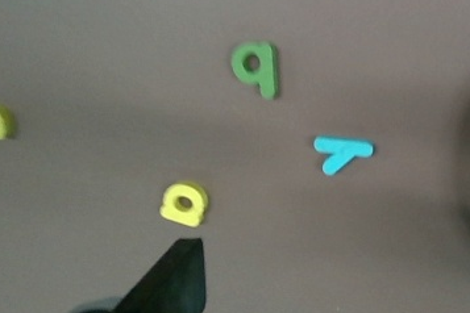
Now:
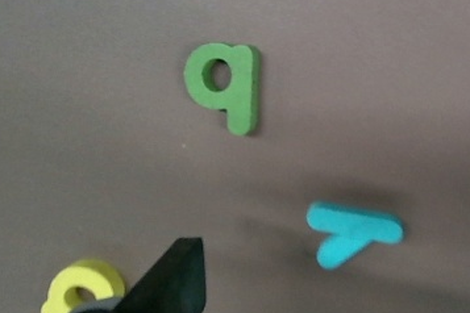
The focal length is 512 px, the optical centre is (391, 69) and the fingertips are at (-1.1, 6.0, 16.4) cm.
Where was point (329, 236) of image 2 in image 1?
[328, 155]
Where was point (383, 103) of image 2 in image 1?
[355, 71]
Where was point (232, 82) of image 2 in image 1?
[260, 67]
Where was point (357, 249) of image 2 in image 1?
[346, 162]
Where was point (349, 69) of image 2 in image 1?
[332, 52]
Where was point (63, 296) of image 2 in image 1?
[173, 203]
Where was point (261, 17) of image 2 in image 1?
[275, 25]
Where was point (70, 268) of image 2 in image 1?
[174, 186]
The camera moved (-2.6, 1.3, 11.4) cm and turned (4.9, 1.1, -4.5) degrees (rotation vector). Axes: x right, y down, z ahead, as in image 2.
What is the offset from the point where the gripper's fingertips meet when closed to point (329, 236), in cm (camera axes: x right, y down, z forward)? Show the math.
In image 1: (328, 155)
Lens distortion: small
With the camera's turn undone = (328, 155) rotated by (-4.9, -1.1, 4.5) degrees = (308, 195)
Disparity in y = 195 - 236 = -41 px
Pixels from centre = 195 - 69 = 126 px
Depth = (focal length · move down - pixels from centre · move ahead) / disparity = (512 · 1.3 - 126 · 11.4) / (-41) = (665.6 - 1436.4) / (-41) = -770.8 / (-41) = 18.8 cm
Right of the camera = (x - centre x) · depth / focal length = (329 - 391) · 18.8 / 512 = -2.3 cm
Down from the camera = (y - centre y) · depth / focal length = (236 - 69) · 18.8 / 512 = 6.1 cm
Offset = (right, down, depth) - fingertips = (-2.3, 6.1, 18.8) - (-1.1, 6.0, 16.4) = (-1.2, 0.1, 2.4) cm
Between the fingers? no
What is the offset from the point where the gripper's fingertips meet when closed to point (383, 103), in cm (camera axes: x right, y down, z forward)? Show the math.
In image 1: (355, 71)
Lens distortion: small
With the camera's turn undone = (355, 71) rotated by (-4.9, -1.1, 4.5) degrees = (343, 112)
Disparity in x = 343 - 383 = -40 px
Pixels from centre = 343 - 391 = -48 px
Depth = (focal length · move right - pixels from centre · move ahead) / disparity = (512 · (-2.6) - (-48) · 11.4) / (-40) = (-1331.2 - (-547.2)) / (-40) = -784 / (-40) = 19.6 cm
Right of the camera = (x - centre x) · depth / focal length = (383 - 391) · 19.6 / 512 = -0.3 cm
Down from the camera = (y - centre y) · depth / focal length = (103 - 69) · 19.6 / 512 = 1.3 cm
Offset = (right, down, depth) - fingertips = (-0.3, 1.3, 19.6) - (-1.1, 6.0, 16.4) = (0.8, -4.7, 3.2) cm
Between the fingers? no
